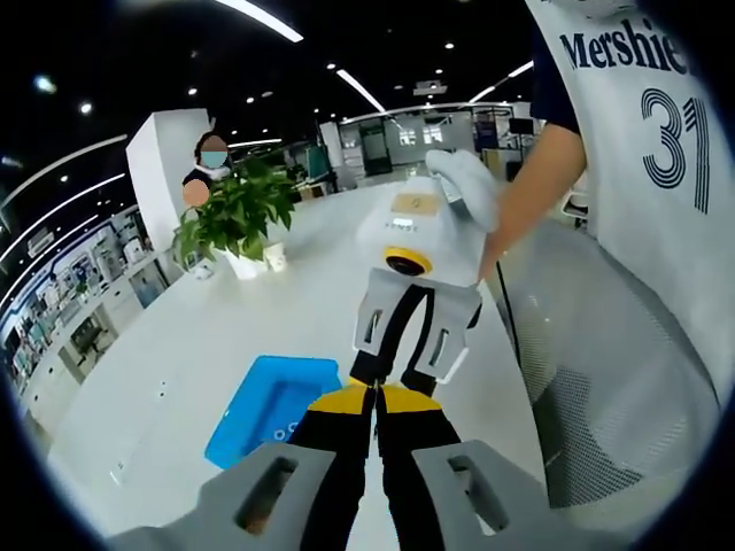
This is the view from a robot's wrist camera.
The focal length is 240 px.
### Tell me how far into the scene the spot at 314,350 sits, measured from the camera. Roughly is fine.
Approx. 37 cm.

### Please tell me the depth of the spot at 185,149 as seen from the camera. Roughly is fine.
Approx. 219 cm.

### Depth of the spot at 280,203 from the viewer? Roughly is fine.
Approx. 60 cm.

